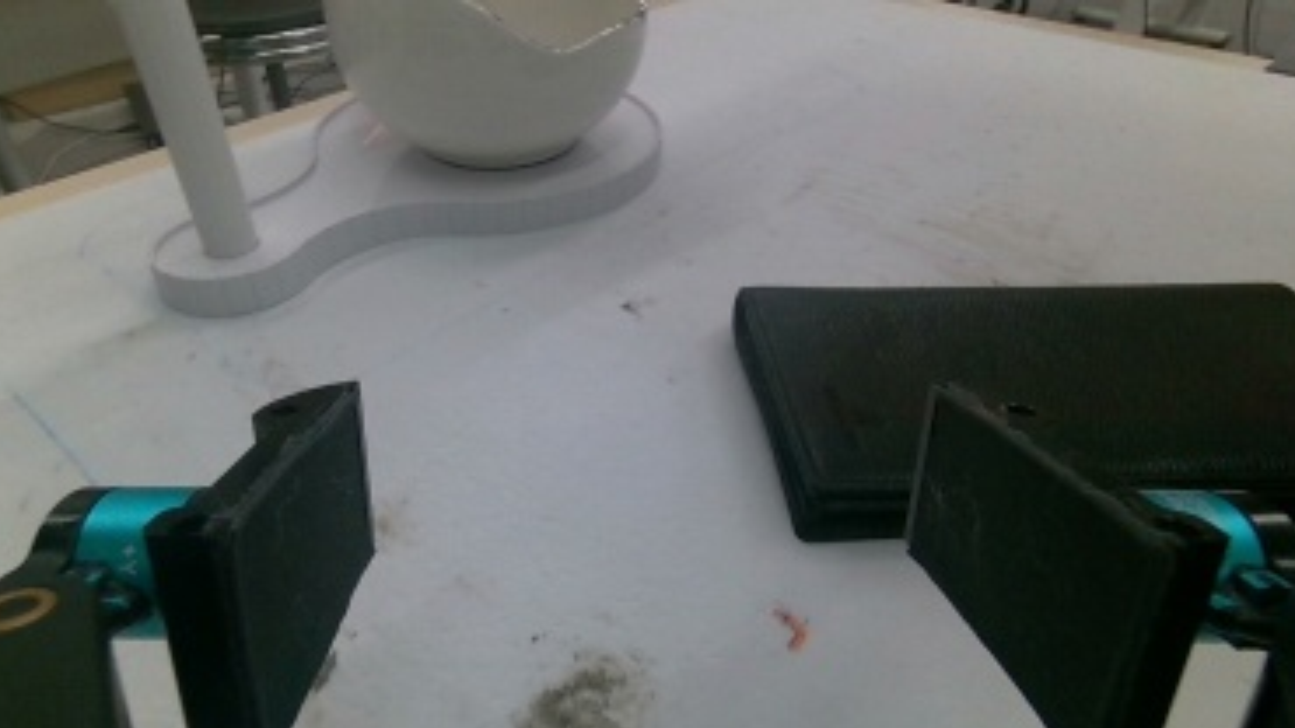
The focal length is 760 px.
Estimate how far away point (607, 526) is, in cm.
20.3
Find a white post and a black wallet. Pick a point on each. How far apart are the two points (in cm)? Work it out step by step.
White post: at (159, 43), depth ≈ 23.5 cm
Black wallet: at (1163, 372), depth ≈ 22.4 cm
Gap across the image ≈ 32.2 cm
Depth gap = 23.5 − 22.4 = 1.1 cm
Straight-line distance = √(gap across the image² + depth gap²) = √(32.2² + 1.1²) = 32.2 cm
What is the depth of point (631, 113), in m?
0.396
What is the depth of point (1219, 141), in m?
0.406
